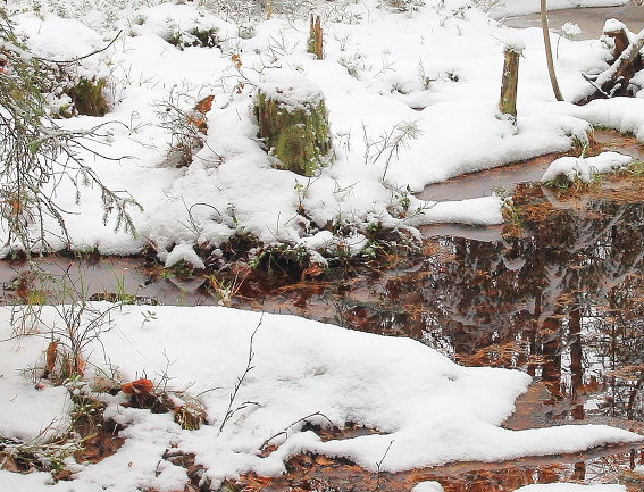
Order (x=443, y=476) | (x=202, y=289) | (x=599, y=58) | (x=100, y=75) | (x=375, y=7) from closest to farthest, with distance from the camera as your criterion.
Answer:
1. (x=443, y=476)
2. (x=202, y=289)
3. (x=100, y=75)
4. (x=599, y=58)
5. (x=375, y=7)

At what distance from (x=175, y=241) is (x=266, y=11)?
27.0 ft

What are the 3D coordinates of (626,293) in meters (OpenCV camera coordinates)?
(2.21, 0.35, 5.74)

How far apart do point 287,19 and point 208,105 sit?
547 centimetres

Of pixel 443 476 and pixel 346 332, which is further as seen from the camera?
pixel 346 332

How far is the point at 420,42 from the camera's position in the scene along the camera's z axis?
12.0m

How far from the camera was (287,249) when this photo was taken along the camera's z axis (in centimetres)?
635

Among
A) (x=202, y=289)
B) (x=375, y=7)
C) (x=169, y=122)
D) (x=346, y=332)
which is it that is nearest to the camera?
(x=346, y=332)

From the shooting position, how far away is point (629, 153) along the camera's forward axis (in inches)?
333

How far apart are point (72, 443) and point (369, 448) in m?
1.37

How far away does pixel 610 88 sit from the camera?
10689mm

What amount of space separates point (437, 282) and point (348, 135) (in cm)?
199

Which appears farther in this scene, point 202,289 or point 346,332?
point 202,289

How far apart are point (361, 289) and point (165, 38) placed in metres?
6.07

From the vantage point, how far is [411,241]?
672cm

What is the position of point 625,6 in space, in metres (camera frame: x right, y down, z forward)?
(6.42, -5.08, 16.44)

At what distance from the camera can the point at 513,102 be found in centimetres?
887

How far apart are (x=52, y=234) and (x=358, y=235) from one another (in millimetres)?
2478

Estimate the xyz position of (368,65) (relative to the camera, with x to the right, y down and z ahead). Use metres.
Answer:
(0.62, -2.40, 10.69)

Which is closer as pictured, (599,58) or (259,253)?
(259,253)

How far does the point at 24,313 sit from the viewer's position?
15.2 ft

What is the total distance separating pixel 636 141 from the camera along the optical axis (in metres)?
8.81

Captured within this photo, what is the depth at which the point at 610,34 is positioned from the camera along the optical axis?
36.4 ft
